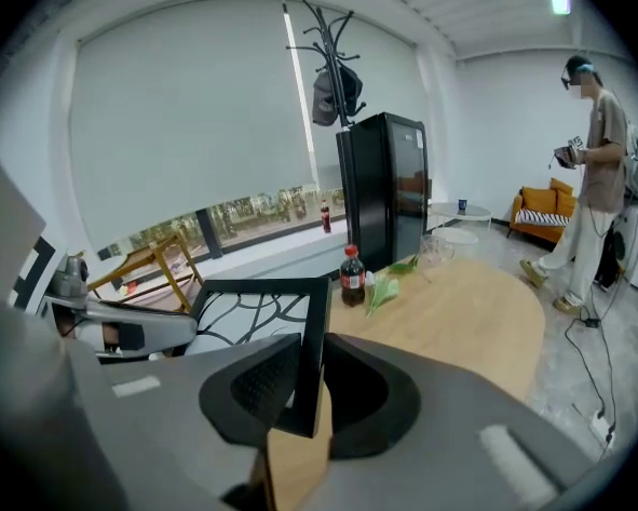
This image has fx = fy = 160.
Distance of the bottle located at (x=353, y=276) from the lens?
About 0.360 m.
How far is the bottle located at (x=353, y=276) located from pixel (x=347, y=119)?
About 0.690 m.
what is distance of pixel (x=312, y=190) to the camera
About 1.191 m.
